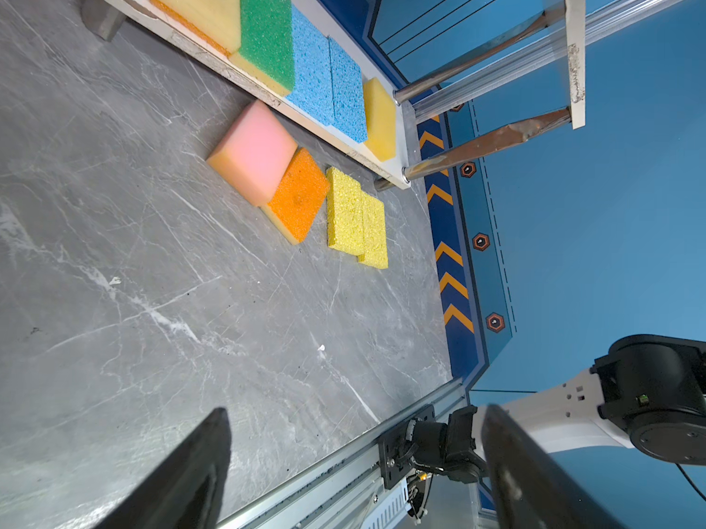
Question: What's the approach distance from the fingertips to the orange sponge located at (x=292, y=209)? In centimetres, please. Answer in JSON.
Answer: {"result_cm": 31.4}

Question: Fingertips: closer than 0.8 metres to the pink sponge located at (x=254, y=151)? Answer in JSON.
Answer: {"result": true}

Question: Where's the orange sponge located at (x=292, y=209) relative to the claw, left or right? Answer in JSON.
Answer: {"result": "left"}

